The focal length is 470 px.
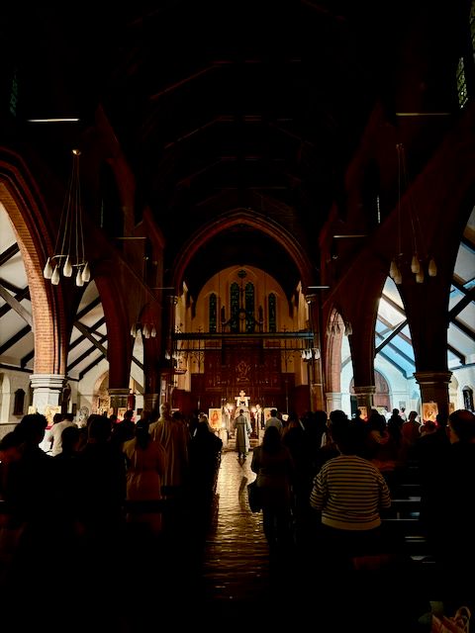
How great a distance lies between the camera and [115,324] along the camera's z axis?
47.6 ft

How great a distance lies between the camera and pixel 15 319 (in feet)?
45.2

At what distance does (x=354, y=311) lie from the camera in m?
15.1

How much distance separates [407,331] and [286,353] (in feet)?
36.0

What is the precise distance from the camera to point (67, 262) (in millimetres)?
7281

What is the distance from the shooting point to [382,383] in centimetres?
2306

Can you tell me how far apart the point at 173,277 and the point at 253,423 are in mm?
9464

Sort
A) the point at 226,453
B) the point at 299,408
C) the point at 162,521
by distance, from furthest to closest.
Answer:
the point at 299,408
the point at 226,453
the point at 162,521

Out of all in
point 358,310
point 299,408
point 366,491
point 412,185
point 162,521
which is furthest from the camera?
point 299,408

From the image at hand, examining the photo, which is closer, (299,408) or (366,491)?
(366,491)

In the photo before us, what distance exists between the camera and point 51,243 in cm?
937

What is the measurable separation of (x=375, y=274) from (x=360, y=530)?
1152 cm

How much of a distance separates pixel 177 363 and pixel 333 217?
9.77m

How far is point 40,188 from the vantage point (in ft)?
29.0

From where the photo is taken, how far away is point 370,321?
582 inches

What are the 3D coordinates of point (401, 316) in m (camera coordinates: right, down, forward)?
(6.26, 0.02, 17.80)

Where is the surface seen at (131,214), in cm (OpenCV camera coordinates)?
(-364, -350, 1591)

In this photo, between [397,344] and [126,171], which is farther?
[397,344]

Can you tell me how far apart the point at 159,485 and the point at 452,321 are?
1239 centimetres

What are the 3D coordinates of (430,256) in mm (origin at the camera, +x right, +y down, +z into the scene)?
(3958, -1225, 9523)

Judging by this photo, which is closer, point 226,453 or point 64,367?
point 64,367

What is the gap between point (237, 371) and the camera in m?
28.8

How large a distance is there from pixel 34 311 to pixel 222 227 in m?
13.6
